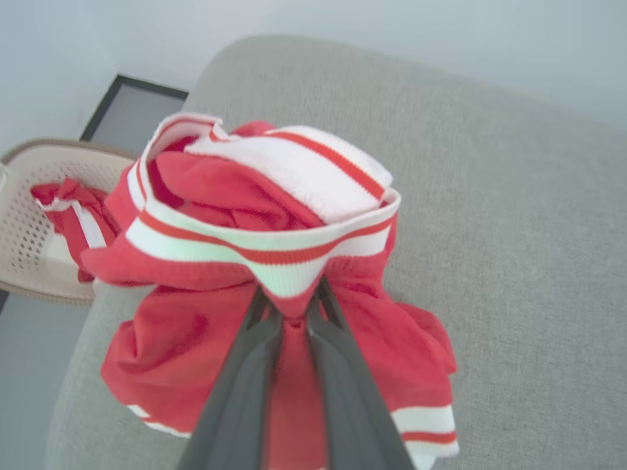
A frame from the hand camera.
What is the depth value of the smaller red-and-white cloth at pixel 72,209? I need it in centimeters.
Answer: 52.0 cm
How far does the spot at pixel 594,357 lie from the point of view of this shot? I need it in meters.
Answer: 0.260 m
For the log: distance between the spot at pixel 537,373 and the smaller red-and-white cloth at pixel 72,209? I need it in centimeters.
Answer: 65.9 cm
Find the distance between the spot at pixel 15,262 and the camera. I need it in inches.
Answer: 18.9 in
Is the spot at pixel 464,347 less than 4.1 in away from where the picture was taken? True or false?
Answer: false
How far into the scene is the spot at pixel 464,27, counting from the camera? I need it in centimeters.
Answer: 41.5 cm
